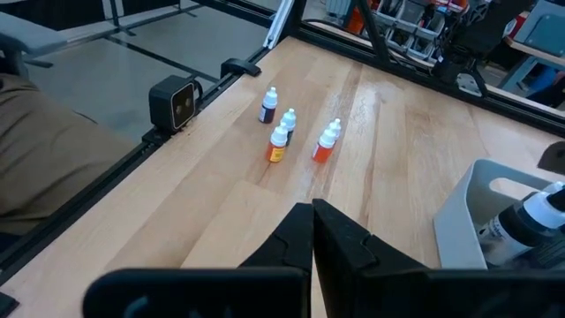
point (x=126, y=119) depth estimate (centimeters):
152.7
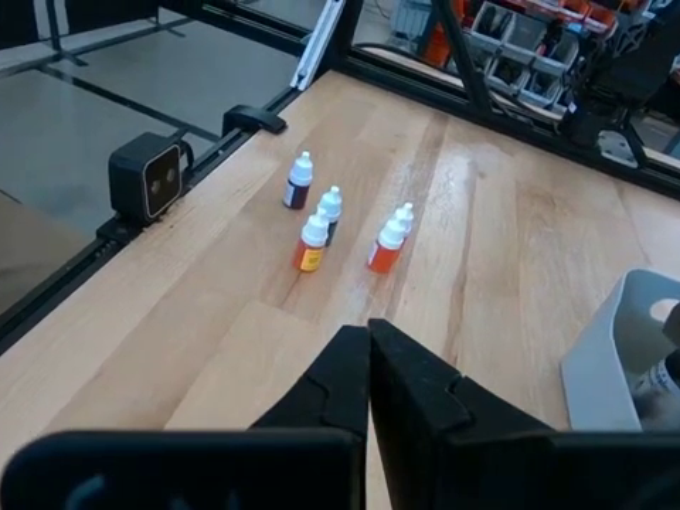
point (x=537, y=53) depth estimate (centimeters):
203.9
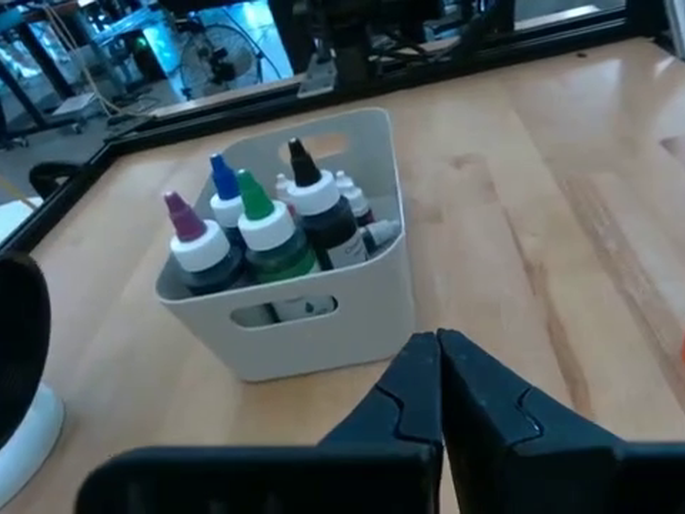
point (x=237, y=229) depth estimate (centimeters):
27.0
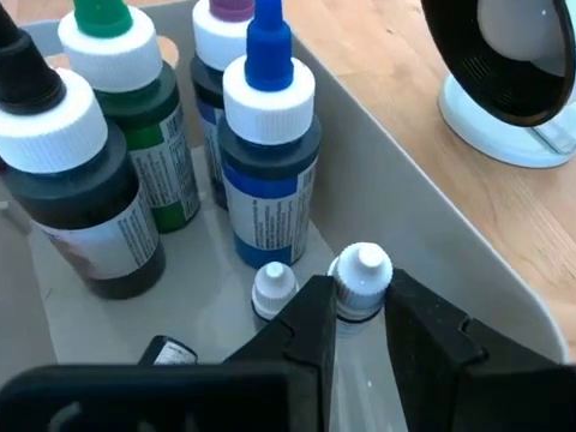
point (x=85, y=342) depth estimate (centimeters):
16.4
